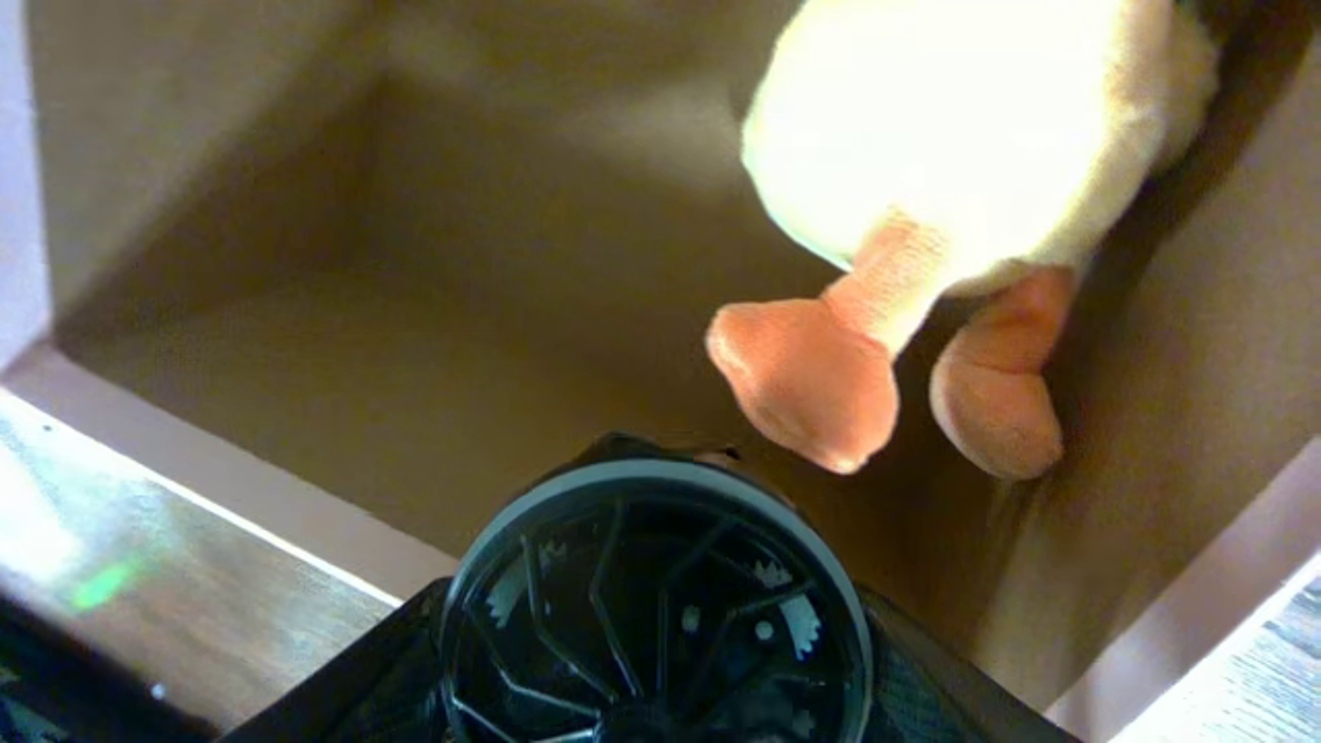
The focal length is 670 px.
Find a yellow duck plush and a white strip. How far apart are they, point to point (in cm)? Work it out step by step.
Yellow duck plush: at (964, 124), depth ~ 10.2 cm
White strip: at (277, 506), depth ~ 11.7 cm
Difference in the image plane ~ 13.0 cm
Depth difference = 11.7 - 10.2 = 1.5 cm
Straight-line distance = sqrt(difference in the image plane**2 + depth difference**2) = sqrt(13.0**2 + 1.5**2) = 13.1 cm
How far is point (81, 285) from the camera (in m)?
0.12
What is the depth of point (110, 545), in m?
0.30
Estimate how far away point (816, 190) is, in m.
0.12
